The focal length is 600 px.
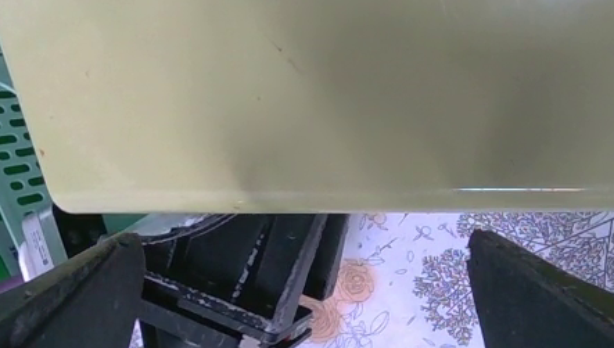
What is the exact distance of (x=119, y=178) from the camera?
22.8 cm

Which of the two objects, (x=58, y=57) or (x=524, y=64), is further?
(x=58, y=57)

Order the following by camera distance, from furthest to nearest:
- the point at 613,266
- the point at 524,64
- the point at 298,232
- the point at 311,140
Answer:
the point at 613,266
the point at 298,232
the point at 311,140
the point at 524,64

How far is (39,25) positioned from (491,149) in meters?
0.17

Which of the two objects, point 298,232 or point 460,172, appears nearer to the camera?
point 460,172

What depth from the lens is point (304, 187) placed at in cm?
19.2

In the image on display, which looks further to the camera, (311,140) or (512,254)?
(311,140)

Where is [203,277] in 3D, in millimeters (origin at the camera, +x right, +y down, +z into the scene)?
(-48, 48, 278)

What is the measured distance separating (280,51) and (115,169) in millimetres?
89

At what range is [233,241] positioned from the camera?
27.6 cm

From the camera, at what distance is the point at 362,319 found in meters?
0.40

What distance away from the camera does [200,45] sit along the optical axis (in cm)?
18.9

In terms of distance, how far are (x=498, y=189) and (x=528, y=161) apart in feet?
0.04

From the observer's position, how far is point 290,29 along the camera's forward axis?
0.17 m

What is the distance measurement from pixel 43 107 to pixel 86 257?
13.4 centimetres

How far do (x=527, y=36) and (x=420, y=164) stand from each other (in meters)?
0.05

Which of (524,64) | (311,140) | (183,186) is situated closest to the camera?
(524,64)

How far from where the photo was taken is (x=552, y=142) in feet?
0.50

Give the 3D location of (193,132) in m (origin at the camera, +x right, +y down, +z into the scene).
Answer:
(-0.039, -0.014, 0.204)

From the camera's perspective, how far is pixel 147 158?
21.8cm

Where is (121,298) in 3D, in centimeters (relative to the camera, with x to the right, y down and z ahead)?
(-4.1, 2.7, 13.1)

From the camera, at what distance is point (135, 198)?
22.9cm

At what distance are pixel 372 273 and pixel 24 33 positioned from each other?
0.25 meters
